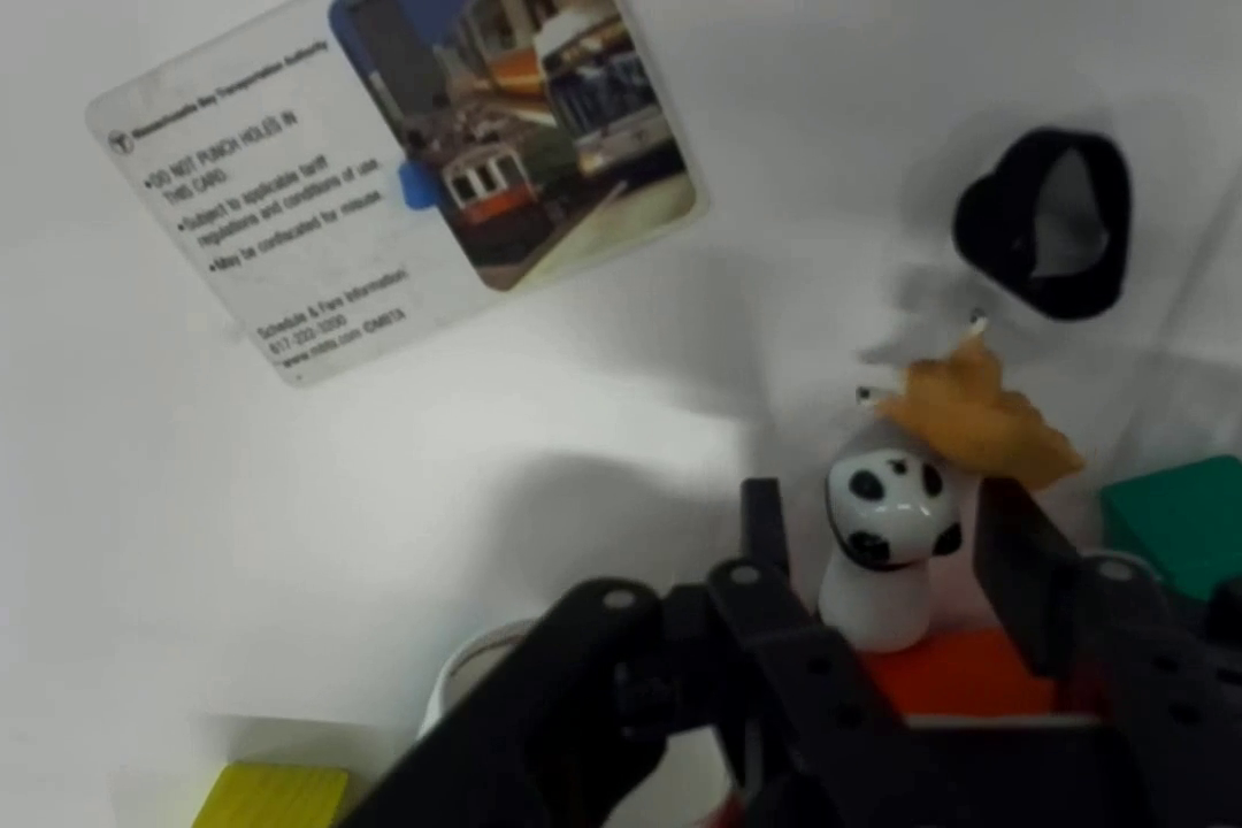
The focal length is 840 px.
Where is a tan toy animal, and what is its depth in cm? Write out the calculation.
Pixel: (980, 419)
Opposite edges: (919, 361), (1018, 482)
Apparent span = sqrt((1018 - 919)**2 + (482 - 361)**2) = 156 px
True span ~ 3.1 cm
Depth = focal length * true span / apparent span = 840 * 3.1 / 156 = 16.7 cm
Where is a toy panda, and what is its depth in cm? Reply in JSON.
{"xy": [891, 512], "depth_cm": 15.8}
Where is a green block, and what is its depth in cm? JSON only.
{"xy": [1210, 522], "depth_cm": 16.5}
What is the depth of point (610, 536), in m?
0.182
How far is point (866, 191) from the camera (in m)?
0.147
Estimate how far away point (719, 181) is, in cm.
14.4
